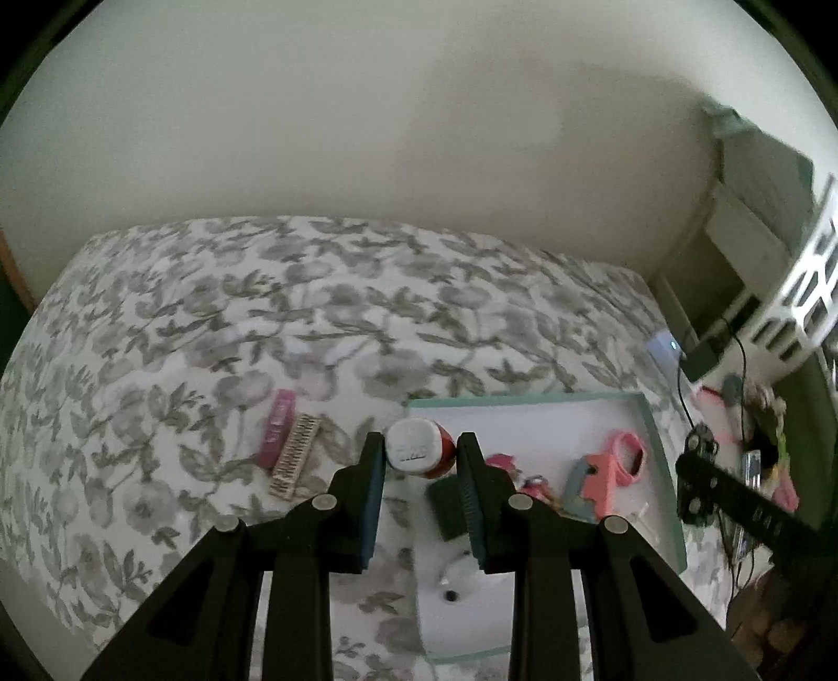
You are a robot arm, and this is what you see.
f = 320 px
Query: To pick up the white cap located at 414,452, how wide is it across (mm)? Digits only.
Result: 20
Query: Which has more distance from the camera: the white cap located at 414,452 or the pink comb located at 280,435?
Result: pink comb
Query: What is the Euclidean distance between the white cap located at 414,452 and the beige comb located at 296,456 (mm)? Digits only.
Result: 185
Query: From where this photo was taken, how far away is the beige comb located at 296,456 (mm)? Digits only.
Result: 255
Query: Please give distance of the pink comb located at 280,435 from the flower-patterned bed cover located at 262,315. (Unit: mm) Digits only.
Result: 156
